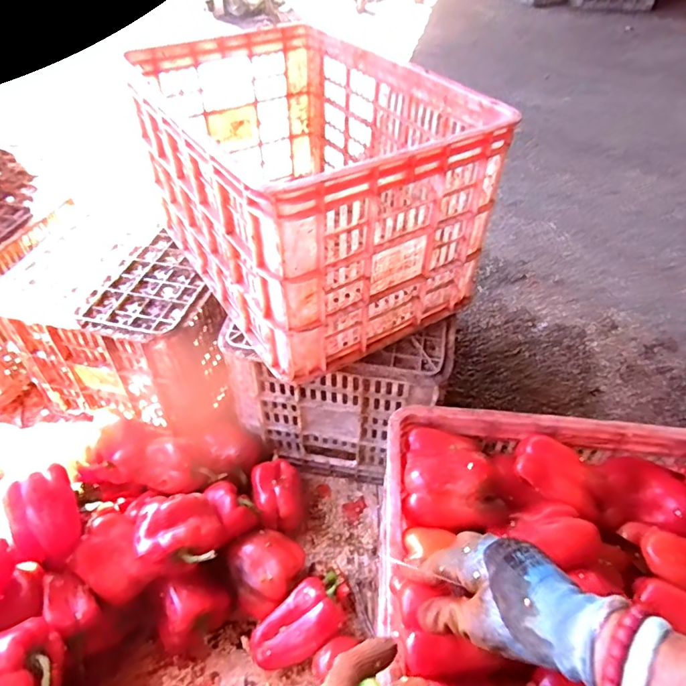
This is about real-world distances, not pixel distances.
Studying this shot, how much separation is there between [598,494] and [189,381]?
60.9 centimetres

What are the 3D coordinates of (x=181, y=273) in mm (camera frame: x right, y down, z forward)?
(-276, -118, 857)

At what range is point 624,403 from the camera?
3.422 ft

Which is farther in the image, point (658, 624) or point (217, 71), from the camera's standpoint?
point (217, 71)

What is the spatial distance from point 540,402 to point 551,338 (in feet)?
0.684

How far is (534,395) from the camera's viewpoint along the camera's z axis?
3.467 ft

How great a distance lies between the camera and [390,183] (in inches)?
21.38

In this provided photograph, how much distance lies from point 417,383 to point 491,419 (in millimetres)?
111

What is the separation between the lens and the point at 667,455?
0.649m

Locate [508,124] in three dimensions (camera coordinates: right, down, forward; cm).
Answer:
(19.4, -25.6, 58.9)

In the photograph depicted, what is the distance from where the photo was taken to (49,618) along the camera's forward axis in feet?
1.962

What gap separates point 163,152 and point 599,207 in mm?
1464

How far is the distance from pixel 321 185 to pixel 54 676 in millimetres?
595

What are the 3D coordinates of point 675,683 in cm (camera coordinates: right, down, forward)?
(19.8, 20.3, 29.9)

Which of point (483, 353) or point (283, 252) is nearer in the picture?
point (283, 252)

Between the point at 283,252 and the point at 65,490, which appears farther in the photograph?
the point at 65,490

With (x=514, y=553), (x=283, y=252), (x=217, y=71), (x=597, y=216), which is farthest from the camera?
(x=597, y=216)

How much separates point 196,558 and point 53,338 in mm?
418

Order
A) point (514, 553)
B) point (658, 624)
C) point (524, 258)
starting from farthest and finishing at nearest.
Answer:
point (524, 258) > point (514, 553) > point (658, 624)

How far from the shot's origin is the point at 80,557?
66.2 centimetres

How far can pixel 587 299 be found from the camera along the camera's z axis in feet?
4.240

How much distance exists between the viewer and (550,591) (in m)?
0.371

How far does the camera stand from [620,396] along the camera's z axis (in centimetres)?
105.4
